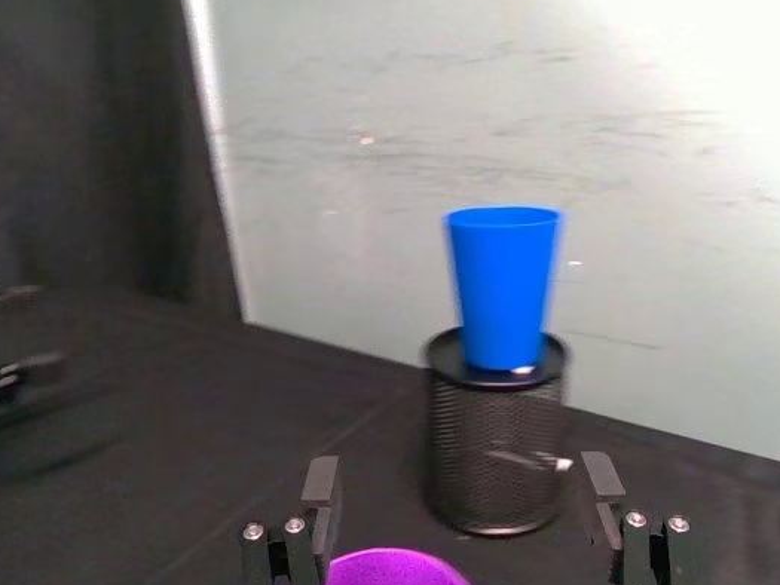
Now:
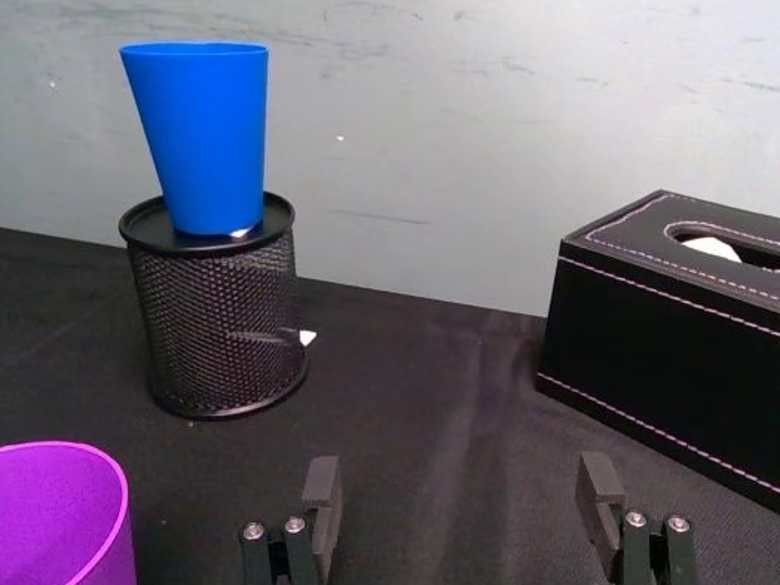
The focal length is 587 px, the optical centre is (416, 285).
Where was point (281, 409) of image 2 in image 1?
[543, 535]
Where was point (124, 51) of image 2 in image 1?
[449, 218]
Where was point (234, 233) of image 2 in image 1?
[514, 370]
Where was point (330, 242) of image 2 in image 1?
hidden
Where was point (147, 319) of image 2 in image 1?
[435, 437]
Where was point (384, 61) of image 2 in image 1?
[624, 194]
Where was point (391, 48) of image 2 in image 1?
[632, 182]
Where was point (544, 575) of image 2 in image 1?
out of view
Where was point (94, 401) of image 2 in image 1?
[379, 502]
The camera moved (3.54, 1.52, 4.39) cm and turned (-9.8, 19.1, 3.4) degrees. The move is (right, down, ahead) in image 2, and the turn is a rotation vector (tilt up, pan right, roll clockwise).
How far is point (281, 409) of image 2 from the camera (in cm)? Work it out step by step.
Match in image 1: (543, 535)
Lens distortion: small
With the camera's turn undone = (543, 535) rotated by (9.8, -19.1, -3.4) degrees = (354, 418)
Parallax in x = 354 − 281 = 73 px
Pixels from centre = 354 − 416 = -62 px
Depth = (focal length × move right − pixels from centre × move ahead) / parallax = (587 × 3.54 − (-62) × 4.39) / 73 = (2077.98 − (-272.18)) / 73 = 2350.16 / 73 = 32.2 cm
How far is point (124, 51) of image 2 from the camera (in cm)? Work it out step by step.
Match in image 1: (449, 218)
Lens distortion: small
With the camera's turn undone = (449, 218) rotated by (9.8, -19.1, -3.4) degrees = (238, 112)
Parallax in x = 238 − 124 = 114 px
Pixels from centre = 238 − 416 = -178 px
Depth = (focal length × move right − pixels from centre × move ahead) / parallax = (587 × 3.54 − (-178) × 4.39) / 114 = (2077.98 − (-781.42)) / 114 = 2859.4 / 114 = 25.1 cm
